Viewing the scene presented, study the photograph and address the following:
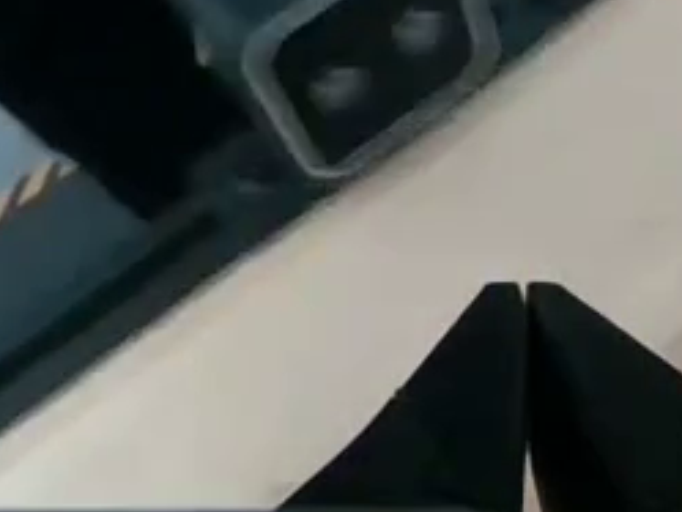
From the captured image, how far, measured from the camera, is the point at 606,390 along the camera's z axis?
7.6 cm

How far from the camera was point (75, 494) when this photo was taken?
17.5 cm

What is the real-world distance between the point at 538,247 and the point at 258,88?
6.2 centimetres

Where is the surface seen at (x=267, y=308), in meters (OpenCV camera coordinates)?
(-0.014, 0.010, 0.179)

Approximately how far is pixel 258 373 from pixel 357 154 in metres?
0.04

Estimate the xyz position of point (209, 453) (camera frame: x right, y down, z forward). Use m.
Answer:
(-0.023, 0.036, 0.171)

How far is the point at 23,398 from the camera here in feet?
0.60

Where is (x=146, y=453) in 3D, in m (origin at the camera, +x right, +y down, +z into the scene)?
(-0.035, 0.036, 0.174)

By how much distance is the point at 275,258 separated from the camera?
182 millimetres

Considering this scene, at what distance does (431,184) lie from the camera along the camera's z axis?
18.0 centimetres

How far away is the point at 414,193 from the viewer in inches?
7.09

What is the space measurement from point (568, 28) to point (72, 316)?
11.9 cm

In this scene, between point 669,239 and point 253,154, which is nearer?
point 669,239

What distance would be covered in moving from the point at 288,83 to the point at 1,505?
0.10m

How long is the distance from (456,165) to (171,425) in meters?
0.07

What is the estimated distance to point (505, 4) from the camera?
0.18 meters

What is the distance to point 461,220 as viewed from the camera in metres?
0.18

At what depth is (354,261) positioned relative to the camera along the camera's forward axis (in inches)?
7.01

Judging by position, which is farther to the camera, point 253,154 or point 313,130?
point 253,154

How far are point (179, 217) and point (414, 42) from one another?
0.205 ft
